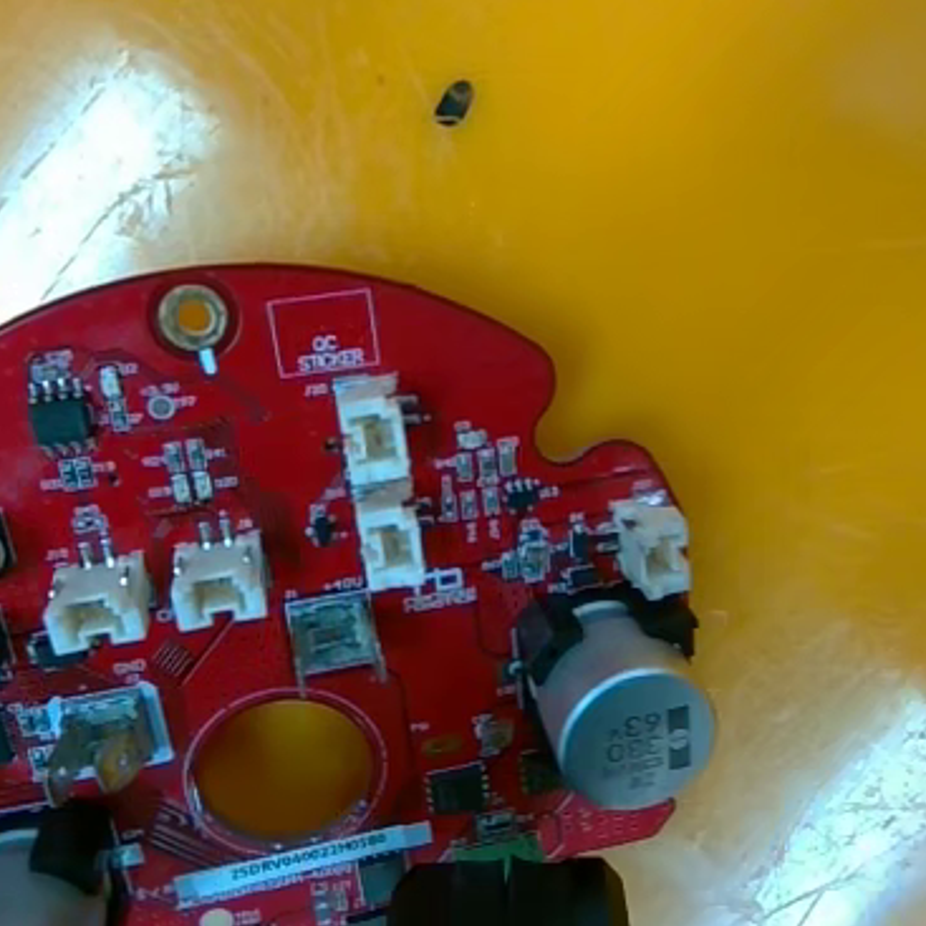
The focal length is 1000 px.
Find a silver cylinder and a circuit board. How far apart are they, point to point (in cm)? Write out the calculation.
Silver cylinder: at (619, 717), depth ≈ 9.1 cm
Circuit board: at (160, 510), depth ≈ 9.2 cm
Gap in the image plane ≈ 4.7 cm
Depth gap = 9.2 - 9.1 = 0.1 cm
Straight-line distance = sqrt(gap in the image plane^2 + depth gap^2) = sqrt(4.7^2 + 0.1^2) = 4.7 cm
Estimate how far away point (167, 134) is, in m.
0.10
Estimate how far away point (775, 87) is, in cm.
10.2
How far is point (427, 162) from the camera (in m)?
0.10
